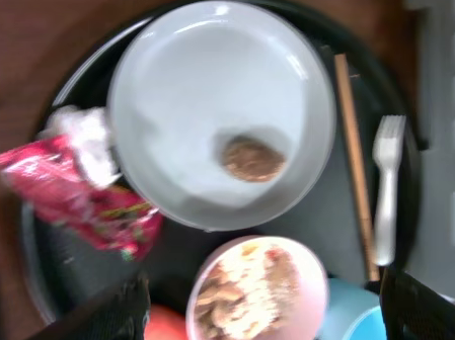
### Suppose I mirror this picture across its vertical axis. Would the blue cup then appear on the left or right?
left

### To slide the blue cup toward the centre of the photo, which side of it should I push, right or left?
right

